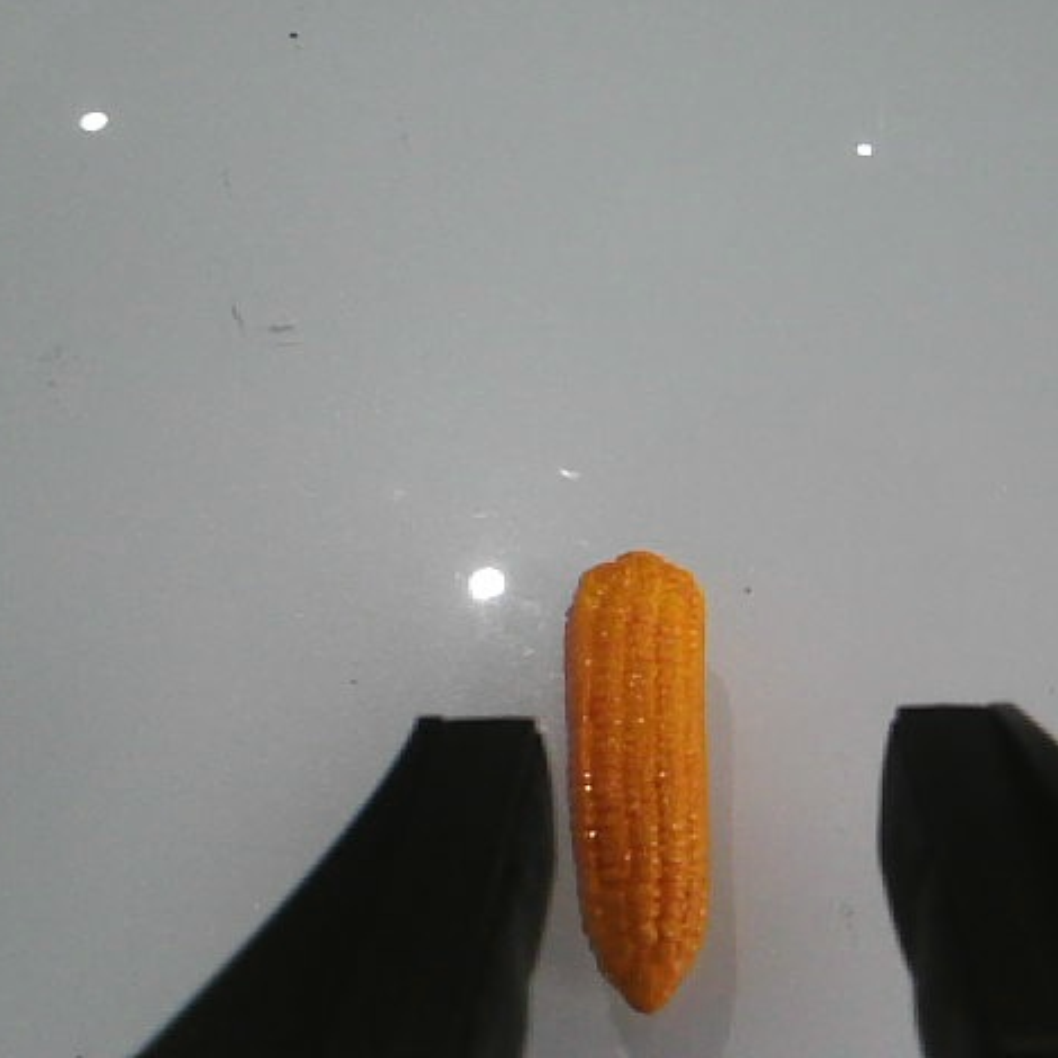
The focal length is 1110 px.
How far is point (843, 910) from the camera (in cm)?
33.7
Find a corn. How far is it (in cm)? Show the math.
Position in the image: (638, 613)
Endpoints: (633, 552), (643, 1011)
Apparent span = √((643 − 633)² + (1011 − 552)²) = 459 px
Real span ≈ 13.6 cm
Depth = focal length × real span ÷ apparent span = 1110 × 13.6 ÷ 459 = 32.9 cm
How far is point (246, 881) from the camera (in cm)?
34.2
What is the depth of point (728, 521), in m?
0.420
